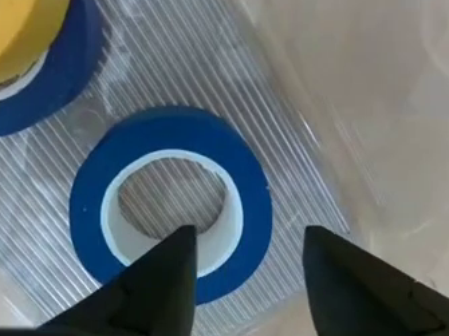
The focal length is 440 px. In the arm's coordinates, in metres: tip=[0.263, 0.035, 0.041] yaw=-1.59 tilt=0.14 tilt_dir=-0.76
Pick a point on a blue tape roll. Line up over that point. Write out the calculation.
Blue tape roll: at (169, 202)
Spot straight below the gripper: (232, 206)
Gap right in the picture ≈ -0.020 m
Gap up in the picture ≈ -0.005 m
Picture right, in the arm's axes = (cos(yaw), sin(yaw)) = (cos(-1.59), sin(-1.59)) = (-0.019, -1.000)
Picture up, in the arm's axes = (-sin(yaw), cos(yaw)) = (1.000, -0.019)
Move = gap right × picture right + gap up × picture up = -0.020 × (-0.019, -1.000) + (-0.005) × (1.000, -0.019) = (-0.005, 0.020) m
Goal = tip + move = (0.263, 0.035) + (-0.005, 0.020) = (0.258, 0.055) m
Length of the move = √((-0.005)² + 0.020²) = 0.021 m
Lined up to begin with (within 0.02 m)? 0.021 ≥ 0.02, so no
